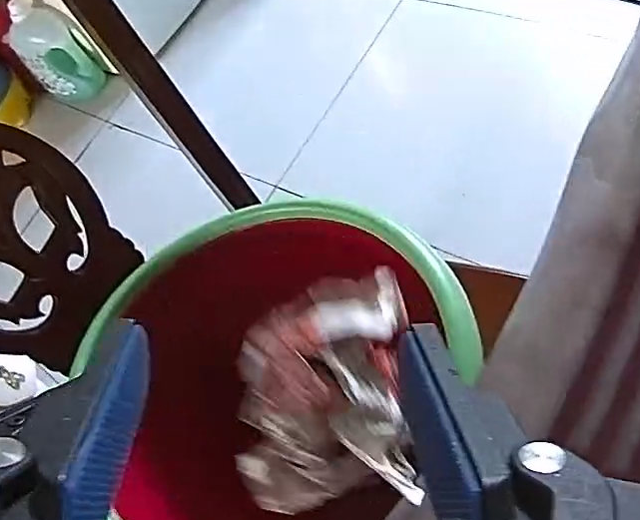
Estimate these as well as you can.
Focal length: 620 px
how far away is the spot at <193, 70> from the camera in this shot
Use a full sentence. The distance from the camera to the spot at <193, 70> is 152.3 centimeters.
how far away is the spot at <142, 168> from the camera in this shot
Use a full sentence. The distance from the camera to the spot at <142, 168> is 141.6 centimeters.
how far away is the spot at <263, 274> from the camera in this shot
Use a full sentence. The distance from the camera to the spot at <263, 274> is 43.6 centimeters.
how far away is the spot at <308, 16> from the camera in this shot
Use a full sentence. The distance from the camera to the spot at <308, 16> is 148.0 centimeters.
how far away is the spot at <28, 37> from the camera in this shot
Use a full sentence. The distance from the camera to the spot at <28, 37> is 142.9 centimeters.
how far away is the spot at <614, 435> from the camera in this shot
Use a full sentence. The distance from the camera to the spot at <614, 435> is 19.9 centimeters.
